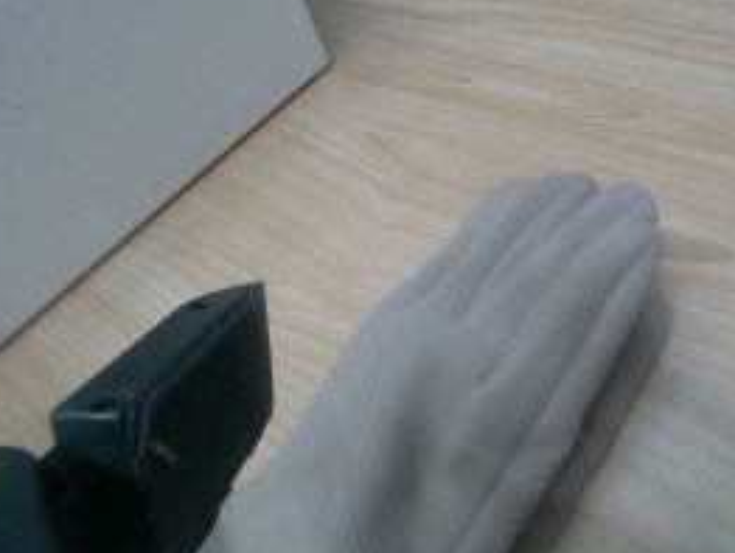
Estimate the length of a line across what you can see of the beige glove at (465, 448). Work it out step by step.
True span: about 7.6 cm
Opposite edges: (344, 355), (537, 504)
Apparent span = sqrt((537 - 344)^2 + (504 - 355)^2) = 244 px
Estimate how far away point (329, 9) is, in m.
0.42
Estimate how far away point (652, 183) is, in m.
0.26
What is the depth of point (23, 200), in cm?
27.1
